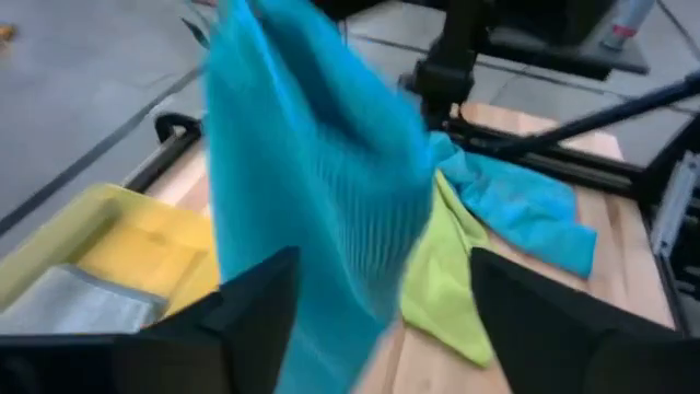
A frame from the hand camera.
The spot at pixel (443, 73) or the spot at pixel (272, 258): which one is farther away from the camera?

The spot at pixel (443, 73)

Distance of the spot at pixel (443, 73) relative to the spot at pixel (594, 71)?

20.5 inches

distance from camera to the spot at pixel (53, 251)?

15.6 inches

